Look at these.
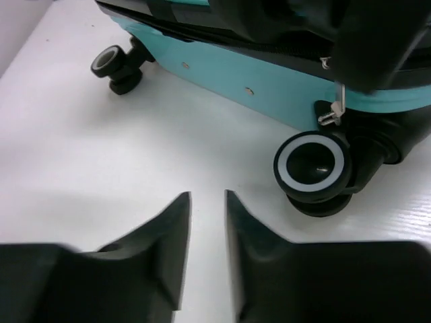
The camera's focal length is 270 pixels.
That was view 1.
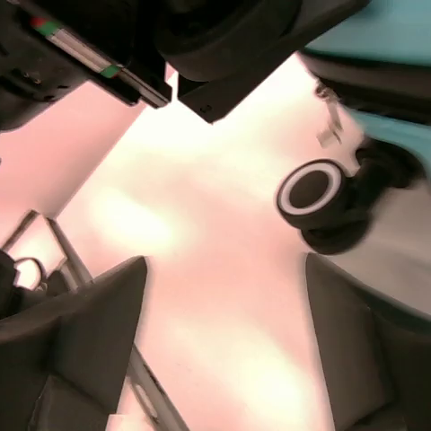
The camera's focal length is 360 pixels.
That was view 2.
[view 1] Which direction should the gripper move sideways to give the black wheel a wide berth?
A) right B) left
A
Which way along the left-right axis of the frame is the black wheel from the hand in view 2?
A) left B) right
B
